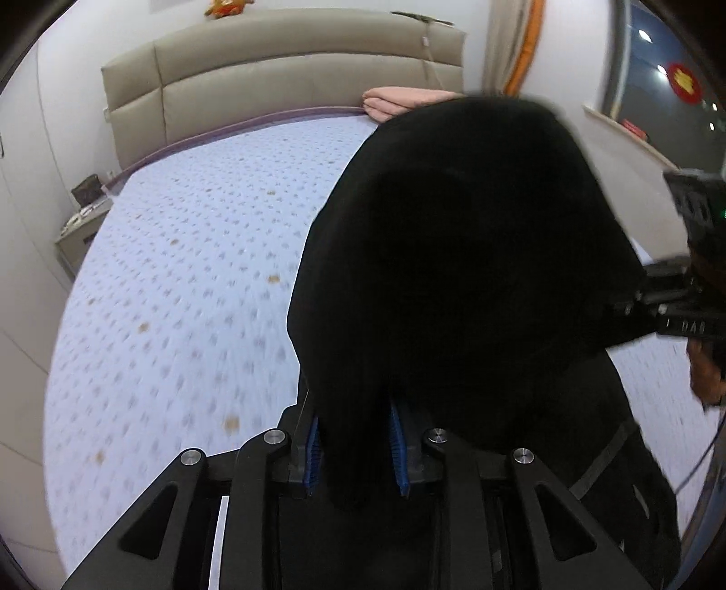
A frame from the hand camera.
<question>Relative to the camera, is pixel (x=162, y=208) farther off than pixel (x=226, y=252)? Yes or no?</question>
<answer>yes</answer>
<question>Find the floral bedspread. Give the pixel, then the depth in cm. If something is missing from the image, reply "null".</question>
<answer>(x=182, y=282), 40.9 cm</answer>
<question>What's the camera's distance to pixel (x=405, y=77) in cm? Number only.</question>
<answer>105.5</answer>
